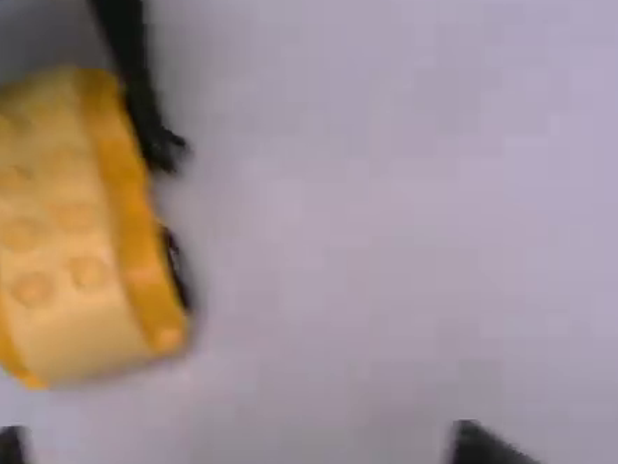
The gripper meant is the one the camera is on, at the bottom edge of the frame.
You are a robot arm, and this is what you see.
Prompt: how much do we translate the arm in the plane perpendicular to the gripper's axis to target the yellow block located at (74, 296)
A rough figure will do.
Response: left by 43 mm, up by 0 mm

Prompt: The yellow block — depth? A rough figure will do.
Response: around 143 mm

